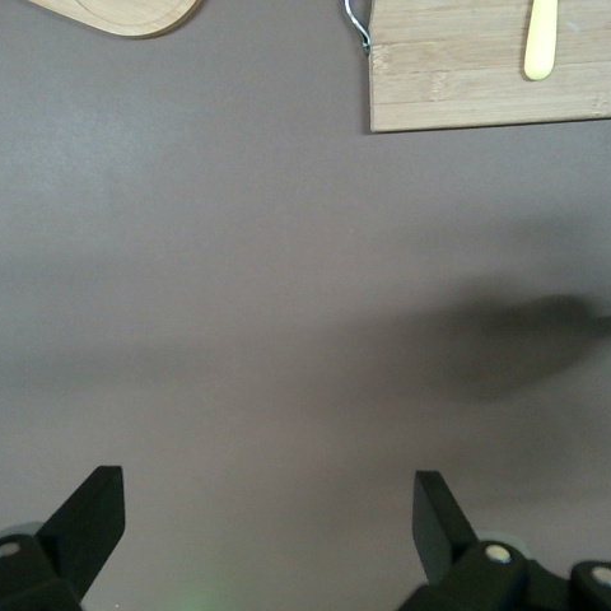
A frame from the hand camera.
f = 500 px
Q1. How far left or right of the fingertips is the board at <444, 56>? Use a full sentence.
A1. Measured left/right from the fingertips, the board at <444, 56> sits 4.9 in to the right.

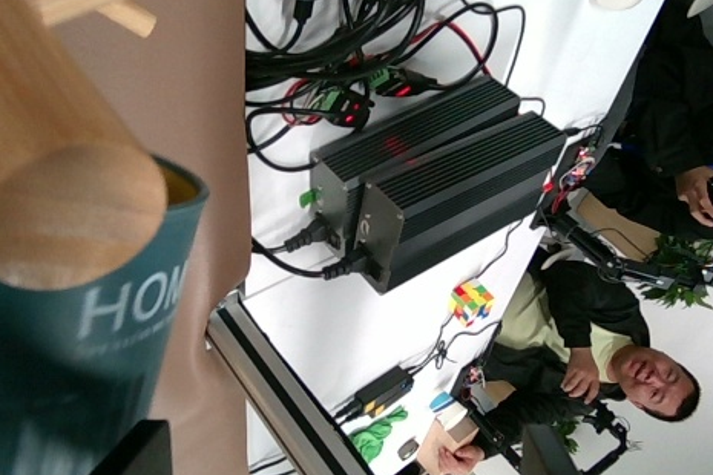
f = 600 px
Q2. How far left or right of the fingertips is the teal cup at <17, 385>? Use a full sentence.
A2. Measured left/right from the fingertips, the teal cup at <17, 385> sits 2.2 in to the left.

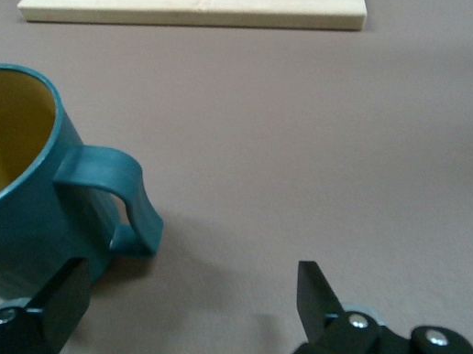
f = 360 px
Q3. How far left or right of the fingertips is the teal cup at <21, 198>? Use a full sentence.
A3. Measured left/right from the fingertips, the teal cup at <21, 198> sits 2.1 in to the left.

